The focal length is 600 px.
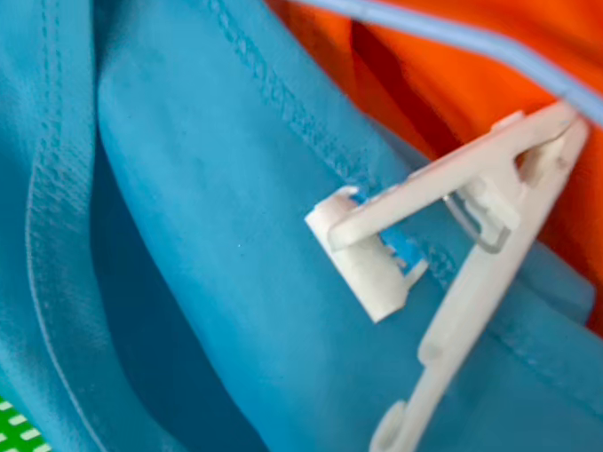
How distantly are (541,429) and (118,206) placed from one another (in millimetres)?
106

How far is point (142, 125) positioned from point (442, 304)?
77 mm

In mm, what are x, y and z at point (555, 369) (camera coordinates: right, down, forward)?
(49, 26, 109)

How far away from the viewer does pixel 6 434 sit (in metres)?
0.219

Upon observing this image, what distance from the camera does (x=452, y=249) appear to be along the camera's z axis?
115 mm

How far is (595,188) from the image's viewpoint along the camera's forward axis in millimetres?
116

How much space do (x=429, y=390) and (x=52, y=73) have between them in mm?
109

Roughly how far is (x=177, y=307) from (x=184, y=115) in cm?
4.3

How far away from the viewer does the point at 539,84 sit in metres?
0.112

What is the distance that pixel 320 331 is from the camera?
124 mm

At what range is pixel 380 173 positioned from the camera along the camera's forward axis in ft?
0.391

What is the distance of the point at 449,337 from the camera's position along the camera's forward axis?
0.361 ft

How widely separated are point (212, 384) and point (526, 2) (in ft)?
0.338

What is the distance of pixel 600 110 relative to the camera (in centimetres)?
10.6

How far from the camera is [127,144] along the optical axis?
0.143m

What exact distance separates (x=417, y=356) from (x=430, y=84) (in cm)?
5.4

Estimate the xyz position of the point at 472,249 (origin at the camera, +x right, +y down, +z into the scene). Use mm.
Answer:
(33, 4, 111)

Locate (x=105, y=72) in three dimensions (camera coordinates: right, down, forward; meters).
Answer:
(-0.044, -0.033, 0.144)
